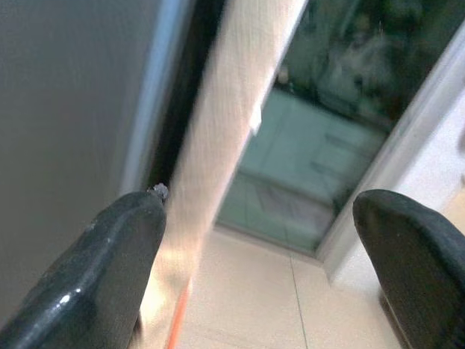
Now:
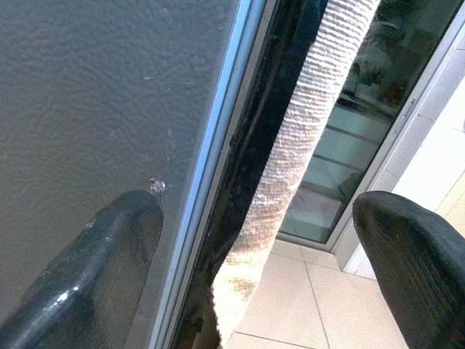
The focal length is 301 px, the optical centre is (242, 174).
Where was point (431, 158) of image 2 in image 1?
[424, 175]
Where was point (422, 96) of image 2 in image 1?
[418, 114]
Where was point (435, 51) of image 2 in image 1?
[433, 70]
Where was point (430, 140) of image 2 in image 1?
[424, 157]
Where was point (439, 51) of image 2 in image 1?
[438, 70]
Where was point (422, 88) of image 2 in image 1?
[418, 105]
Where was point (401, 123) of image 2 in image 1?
[396, 138]
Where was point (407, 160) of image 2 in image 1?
[400, 175]
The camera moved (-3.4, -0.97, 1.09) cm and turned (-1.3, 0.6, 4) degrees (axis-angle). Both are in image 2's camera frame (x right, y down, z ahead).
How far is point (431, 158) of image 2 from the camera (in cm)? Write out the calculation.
In image 1: (424, 175)
Lens distortion: small
Without the rotation = (424, 175) rotated by (1.3, -0.6, -4) degrees = (419, 156)
Disparity in x = 419 - 431 = -12 px
Pixels from centre = 419 - 242 = 177 px
Depth = (focal length * move right - pixels from centre * move ahead) / disparity = (301 * (-3.4) - 177 * 1.09) / (-12) = (-1023.4 - 192.93) / (-12) = -1216.33 / (-12) = 101.4 cm
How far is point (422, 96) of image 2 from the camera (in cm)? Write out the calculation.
In image 1: (418, 114)
Lens distortion: small
Without the rotation = (418, 114) rotated by (1.3, -0.6, -4) degrees = (410, 95)
Disparity in x = 410 - 422 = -12 px
Pixels from centre = 410 - 242 = 168 px
Depth = (focal length * move right - pixels from centre * move ahead) / disparity = (301 * (-3.4) - 168 * 1.09) / (-12) = (-1023.4 - 183.12) / (-12) = -1206.52 / (-12) = 100.5 cm
